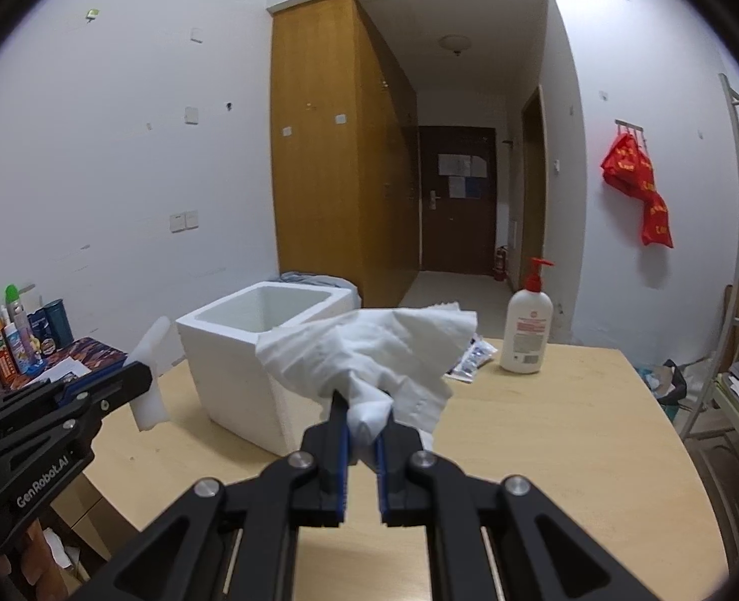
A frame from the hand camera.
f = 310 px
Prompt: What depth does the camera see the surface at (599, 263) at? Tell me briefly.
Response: That's 1.31 m.

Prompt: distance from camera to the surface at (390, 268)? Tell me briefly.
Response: I'd say 2.58 m.

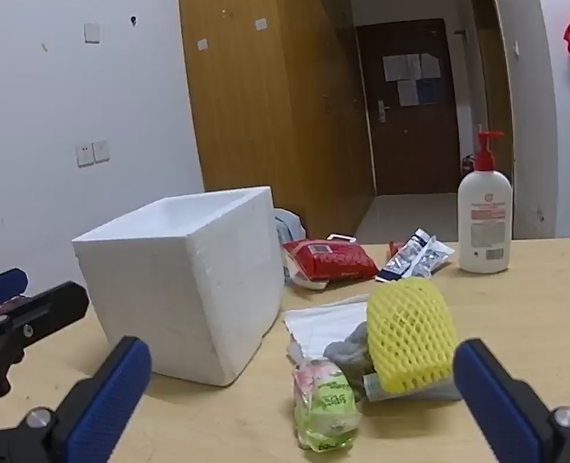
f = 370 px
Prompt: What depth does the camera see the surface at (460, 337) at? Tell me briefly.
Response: That's 0.34 m.

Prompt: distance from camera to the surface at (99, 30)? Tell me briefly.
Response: I'd say 1.26 m.

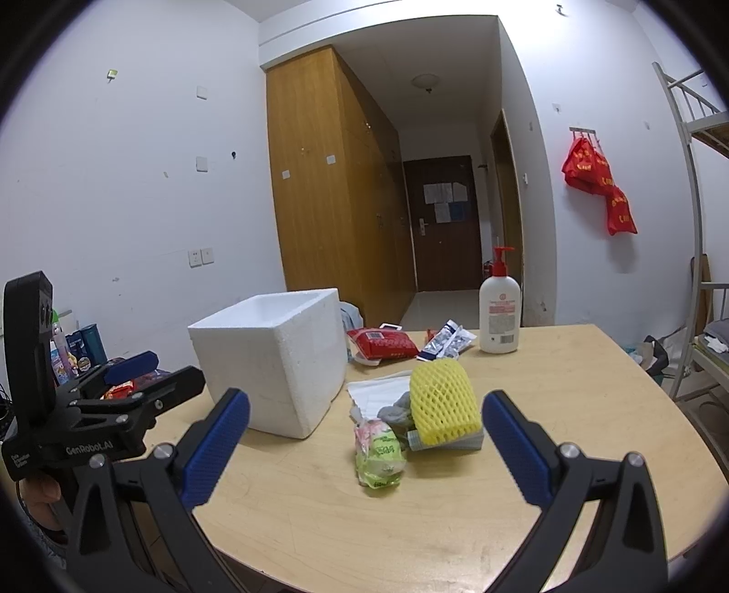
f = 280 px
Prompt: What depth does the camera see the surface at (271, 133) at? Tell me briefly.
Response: That's 1.72 m.

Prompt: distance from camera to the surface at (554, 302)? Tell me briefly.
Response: I'd say 1.44 m.

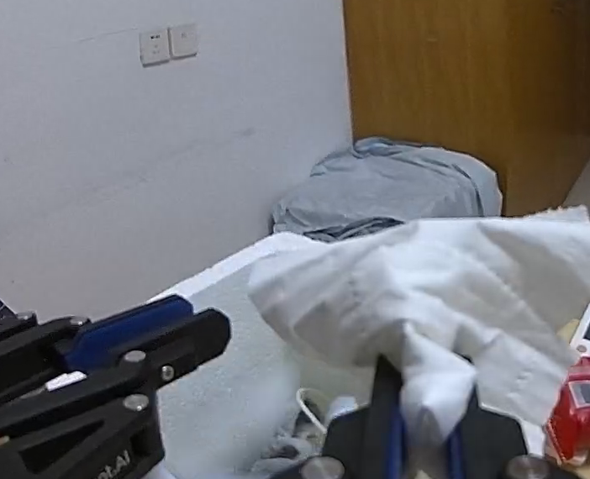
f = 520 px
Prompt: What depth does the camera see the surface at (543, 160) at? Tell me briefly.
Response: That's 1.93 m.

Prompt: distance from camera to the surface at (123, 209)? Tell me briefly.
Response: I'd say 1.20 m.

